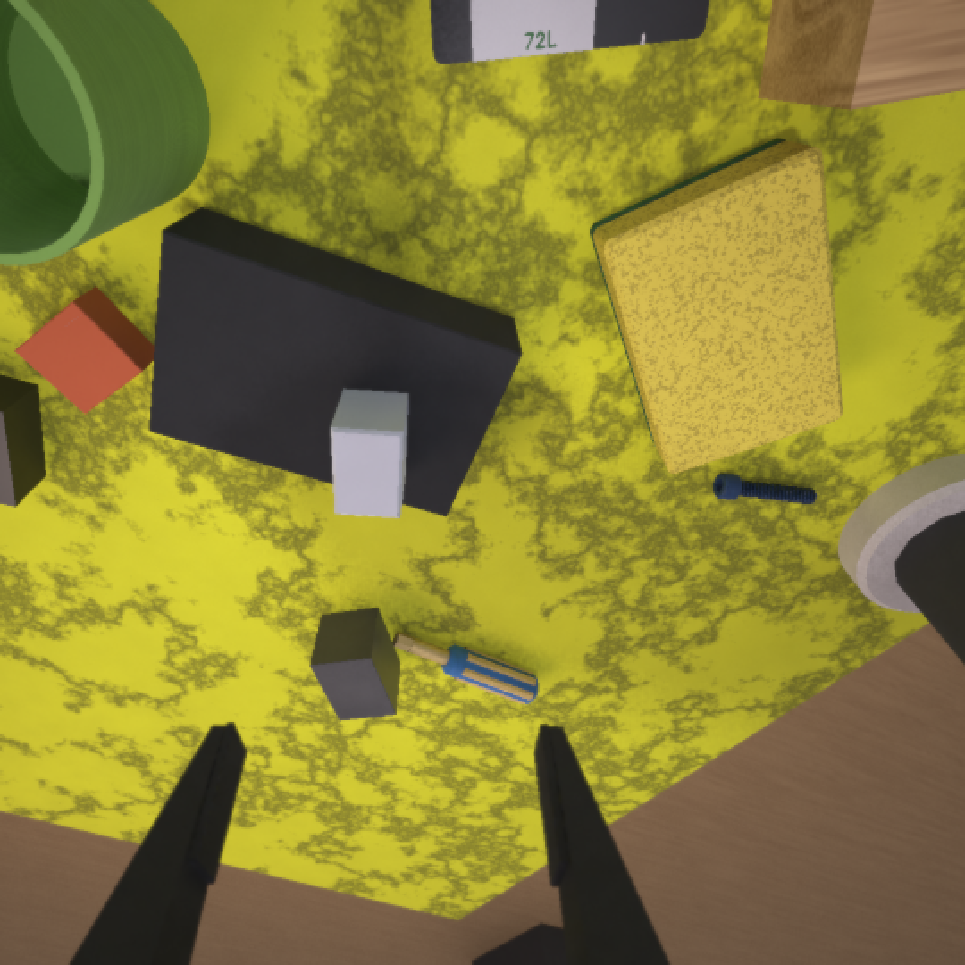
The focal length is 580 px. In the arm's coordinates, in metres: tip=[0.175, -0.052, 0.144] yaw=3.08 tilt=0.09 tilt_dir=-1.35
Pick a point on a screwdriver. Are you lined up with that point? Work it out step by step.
Screwdriver: pixel (476, 669)
Spot straight below the gripper: (418, 428)
Gap right in the image ≈ 0.030 m
Gap up in the image ≈ -0.180 m
Image right, in the arm's axes = (cos(yaw), sin(yaw)) = (cos(3.08), sin(3.08)) = (-0.998, 0.062)
Image up, in the arm's axes = (-sin(yaw), cos(yaw)) = (-0.062, -0.998)
Move = gap right · image right + gap up · image up = 0.030 · (-0.998, 0.062) + (-0.180) · (-0.062, -0.998) = (-0.019, 0.181) m
Goal = tip + move = (0.175, -0.052) + (-0.019, 0.181) = (0.156, 0.129) m
Length of the move = √((-0.019)² + 0.181²) = 0.182 m
Lined up (within 0.02 m)? 0.182 ≥ 0.02, so no
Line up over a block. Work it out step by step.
Block: pixel (369, 453)
Spot straight below the gripper: (418, 428)
Gap right in the image ≈ -0.015 m
Gap up in the image ≈ 0.007 m, ignoring height (the point only appears below the landing spot because of the viewpoint)
Image right, in the arm's axes = (cos(yaw), sin(yaw)) = (cos(3.08), sin(3.08)) = (-0.998, 0.062)
Image up, in the arm's axes = (-sin(yaw), cos(yaw)) = (-0.062, -0.998)
Move = gap right · image right + gap up · image up = -0.015 · (-0.998, 0.062) + 0.007 · (-0.062, -0.998) = (0.015, -0.008) m
Goal = tip + move = (0.175, -0.052) + (0.015, -0.008) = (0.190, -0.060) m
Length of the move = √(0.015² + (-0.008)²) = 0.017 m
Already lined up (within 0.02 m)? 0.017 < 0.02, so yes
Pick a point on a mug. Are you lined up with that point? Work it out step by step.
Mug: pixel (6, 115)
Spot straight below the gripper: (418, 428)
Gap right in the image ≈ -0.137 m
Gap up in the image ≈ 0.103 m
Image right, in the arm's axes = (cos(yaw), sin(yaw)) = (cos(3.08), sin(3.08)) = (-0.998, 0.062)
Image up, in the arm's axes = (-sin(yaw), cos(yaw)) = (-0.062, -0.998)
Move = gap right · image right + gap up · image up = -0.137 · (-0.998, 0.062) + 0.103 · (-0.062, -0.998) = (0.130, -0.111) m
Goal = tip + move = (0.175, -0.052) + (0.130, -0.111) = (0.305, -0.163) m
Length of the move = √(0.130² + (-0.111)²) = 0.171 m
Lined up (within 0.02 m)? 0.171 ≥ 0.02, so no
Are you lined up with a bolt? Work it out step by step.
Bolt: pixel (760, 490)
Spot straight below the gripper: (418, 428)
Gap right in the image ≈ 0.159 m
Gap up in the image ≈ -0.049 m
Image right, in the arm's axes = (cos(yaw), sin(yaw)) = (cos(3.08), sin(3.08)) = (-0.998, 0.062)
Image up, in the arm's axes = (-sin(yaw), cos(yaw)) = (-0.062, -0.998)
Move = gap right · image right + gap up · image up = 0.159 · (-0.998, 0.062) + (-0.049) · (-0.062, -0.998) = (-0.156, 0.059) m
Goal = tip + move = (0.175, -0.052) + (-0.156, 0.059) = (0.019, 0.007) m
Length of the move = √((-0.156)² + 0.059²) = 0.167 m
Lined up (within 0.02 m)? 0.167 ≥ 0.02, so no
